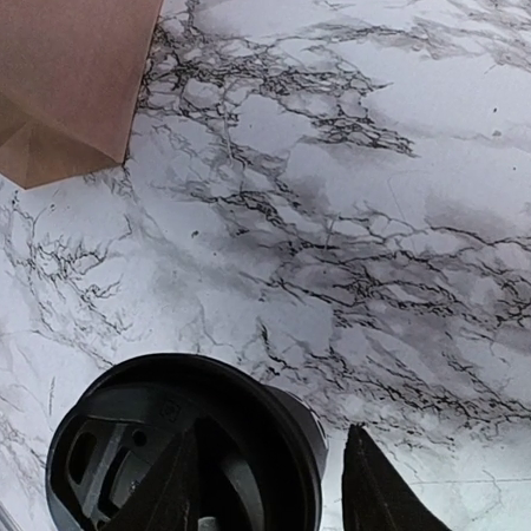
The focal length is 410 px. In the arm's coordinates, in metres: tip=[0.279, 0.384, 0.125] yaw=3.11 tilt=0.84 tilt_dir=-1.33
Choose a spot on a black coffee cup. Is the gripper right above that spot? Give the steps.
Black coffee cup: at (261, 441)
Spot straight below the gripper: (270, 450)
Gap right in the picture ≈ -0.002 m
Gap up in the picture ≈ 0.003 m
Picture right, in the arm's axes = (cos(yaw), sin(yaw)) = (cos(3.11), sin(3.11)) = (-1.000, 0.032)
Picture up, in the arm's axes = (-sin(yaw), cos(yaw)) = (-0.032, -1.000)
Move = gap right * picture right + gap up * picture up = -0.002 * (-1.000, 0.032) + 0.003 * (-0.032, -1.000) = (0.002, -0.003) m
New position = tip + move = (0.279, 0.384) + (0.002, -0.003) = (0.281, 0.381) m
Distance to move = sqrt(0.002^2 + (-0.003)^2) = 0.004 m
Lined up (within 0.02 m)? 0.004 < 0.02, so yes
